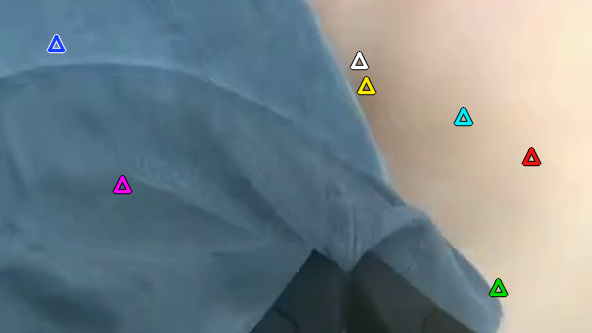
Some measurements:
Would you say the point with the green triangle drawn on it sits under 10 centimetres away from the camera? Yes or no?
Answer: no
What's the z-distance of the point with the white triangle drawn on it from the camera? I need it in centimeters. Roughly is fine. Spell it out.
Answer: sixteen centimetres
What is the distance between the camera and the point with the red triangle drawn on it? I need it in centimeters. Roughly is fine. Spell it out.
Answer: sixteen centimetres
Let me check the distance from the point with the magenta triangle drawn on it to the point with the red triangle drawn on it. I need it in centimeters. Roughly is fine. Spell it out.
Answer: thirteen centimetres
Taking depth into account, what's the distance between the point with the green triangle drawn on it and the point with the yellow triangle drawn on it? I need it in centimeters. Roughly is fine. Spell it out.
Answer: eight centimetres
